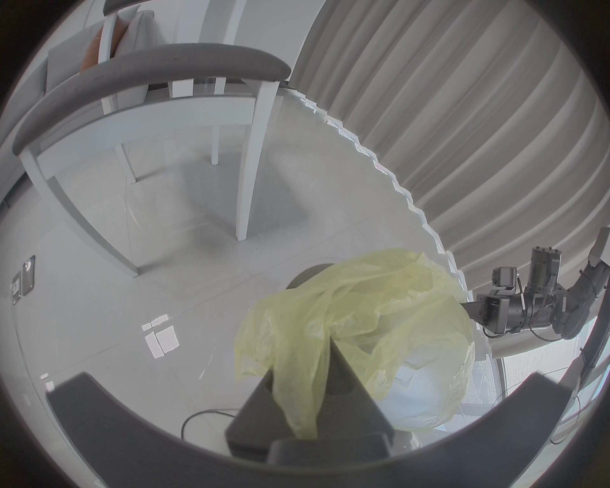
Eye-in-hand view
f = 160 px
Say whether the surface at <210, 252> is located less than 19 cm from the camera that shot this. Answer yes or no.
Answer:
no
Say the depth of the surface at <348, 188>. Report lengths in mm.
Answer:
857
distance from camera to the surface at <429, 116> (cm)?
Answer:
74.8
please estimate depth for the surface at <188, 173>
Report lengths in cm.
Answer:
53.5
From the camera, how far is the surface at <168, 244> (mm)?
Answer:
406
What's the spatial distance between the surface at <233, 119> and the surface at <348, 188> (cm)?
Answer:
76.3
